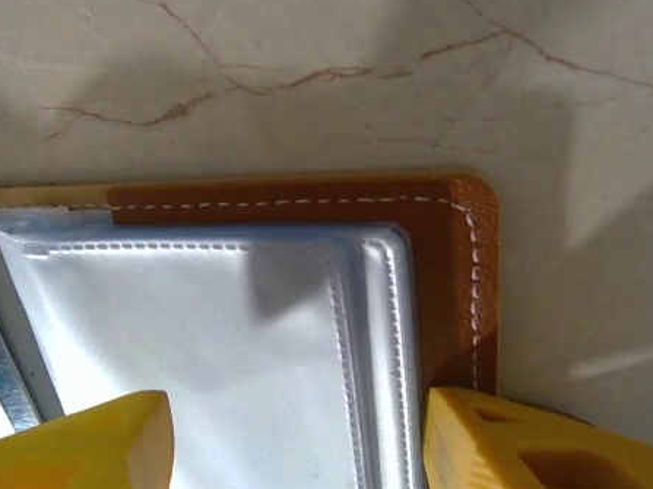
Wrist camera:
Work out how far the surface at (89, 351) is from the camera's viewpoint. No need to be exact. Tell me briefly.
The distance from the camera to the surface at (89, 351) is 4 in.
the depth at the surface at (116, 162)? No need to be exact. Tell me briefly.
From where the picture was taken, the surface at (116, 162) is about 4 in away.
depth from camera for the surface at (130, 196)
No need to be exact. Tell me briefly.
The surface at (130, 196) is at a depth of 3 in.
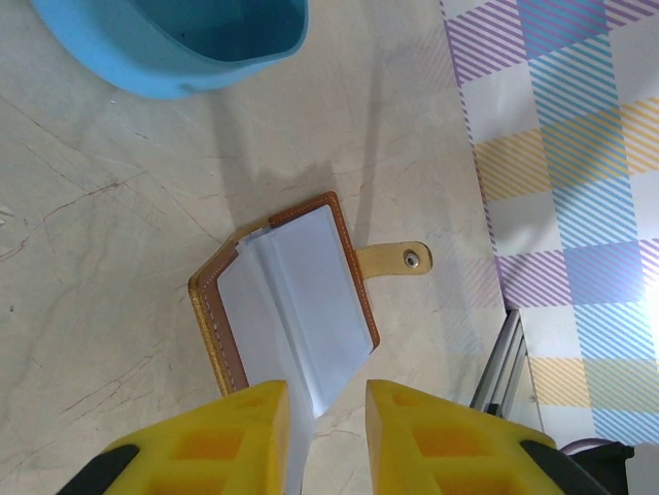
Work out how far the surface at (64, 403) is from the camera's viewpoint. No need to be exact. Tell me briefly.
The distance from the camera to the surface at (64, 403) is 5 in.
the depth at the surface at (94, 444)? No need to be exact. Tell me briefly.
From where the picture was taken, the surface at (94, 444) is about 5 in away.
depth from camera for the surface at (489, 254)
No need to be exact. Tell me briefly.
The surface at (489, 254) is at a depth of 21 in.
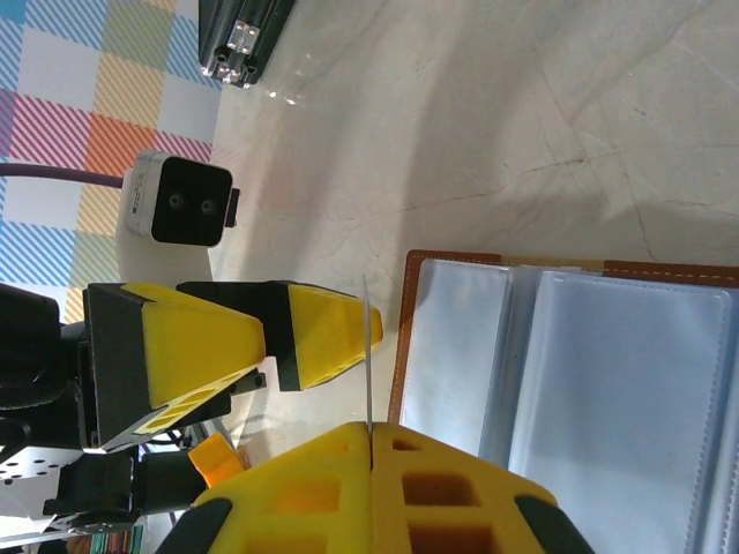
Work out how far the surface at (102, 417) is from the camera's viewpoint. No need to be exact. Tell me briefly.
The distance from the camera to the surface at (102, 417) is 6 in.
the depth at the surface at (707, 449)? No need to be exact. Tell me briefly.
From where the picture was taken, the surface at (707, 449) is about 4 in away.
depth from camera for the surface at (338, 181)
No need to be exact. Tell me briefly.
The surface at (338, 181) is at a depth of 13 in.
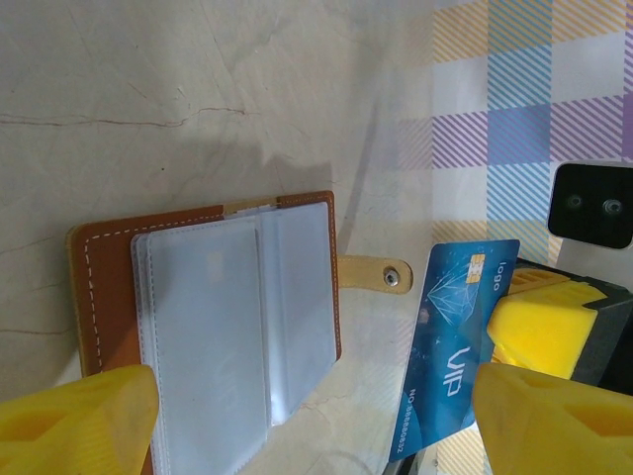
Work out how far the surface at (393, 262) is from the camera's viewpoint. No need to be exact. Tell me briefly.
The distance from the camera to the surface at (393, 262) is 9 in.
the depth at the surface at (52, 412)? No need to be exact. Tell me briefly.
From where the picture was taken, the surface at (52, 412) is about 3 in away.
depth from camera for the surface at (312, 431)
No need to be exact. Tell me briefly.
The surface at (312, 431) is at a depth of 9 in.
